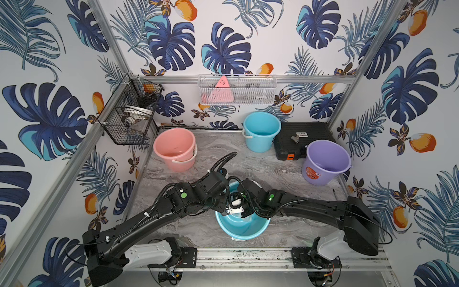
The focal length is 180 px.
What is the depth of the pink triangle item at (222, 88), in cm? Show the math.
Endpoints: (222, 75), (222, 102)
True size ~ 13.3 cm
Size in pixels = 102 - 75 = 27 px
Depth = focal length * true size / size in pixels = 180 * 13.3 / 27 = 88.7 cm
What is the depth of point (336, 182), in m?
1.004
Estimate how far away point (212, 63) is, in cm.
89.9
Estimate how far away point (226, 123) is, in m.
1.239
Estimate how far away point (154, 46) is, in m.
0.837
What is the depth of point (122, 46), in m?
0.833
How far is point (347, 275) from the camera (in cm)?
72.6
